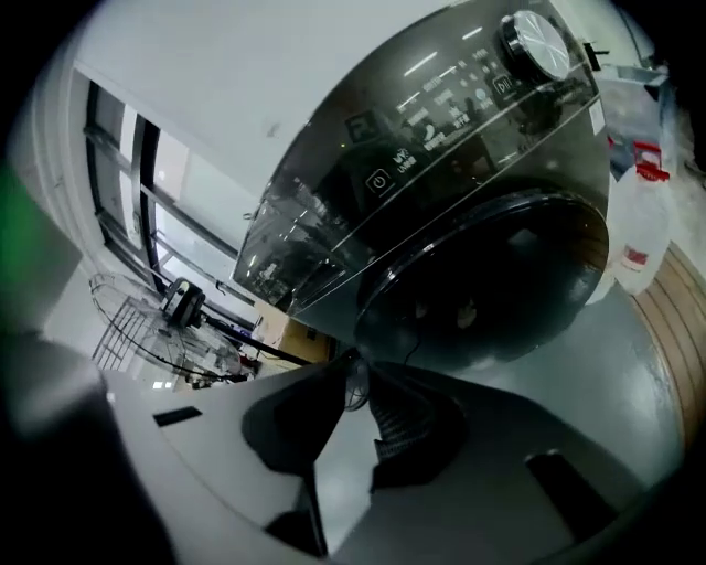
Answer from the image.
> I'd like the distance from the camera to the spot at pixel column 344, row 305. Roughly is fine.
26 cm
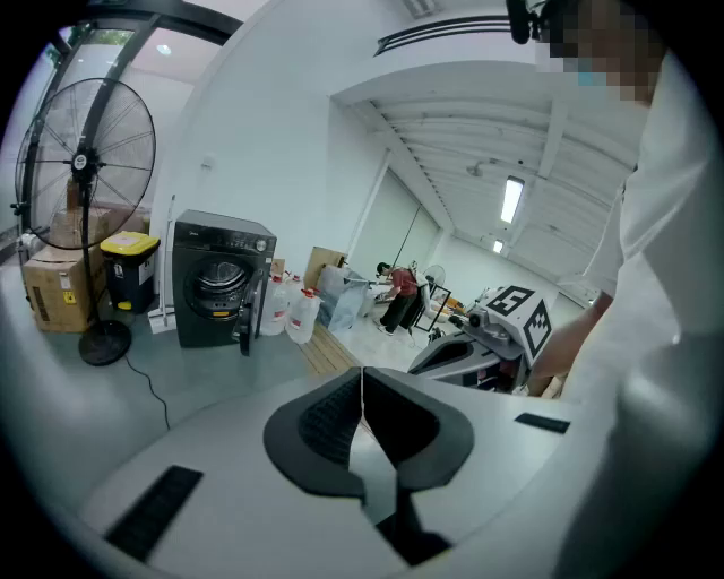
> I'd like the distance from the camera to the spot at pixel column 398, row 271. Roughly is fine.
241 cm
